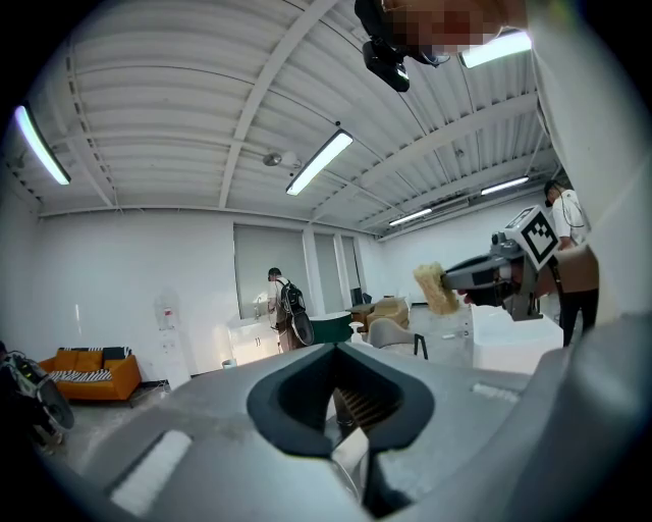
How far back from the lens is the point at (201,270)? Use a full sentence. In this image, the depth of the point at (201,270) is roughly 1.97 m.
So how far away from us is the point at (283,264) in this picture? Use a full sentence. The image puts the point at (283,264) at a depth of 3.05 m.
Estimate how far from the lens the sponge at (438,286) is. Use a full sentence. From the look of it, the sponge at (438,286) is 0.21 m from the camera.
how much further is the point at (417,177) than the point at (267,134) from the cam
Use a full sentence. Compared with the point at (267,134), the point at (417,177) is farther from the lens by 1.08 m.
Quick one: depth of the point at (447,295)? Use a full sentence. Relative to the camera, the point at (447,295) sits at a depth of 0.20 m.
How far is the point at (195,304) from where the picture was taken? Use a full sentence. Measured from the camera, the point at (195,304) is 1.82 m away.
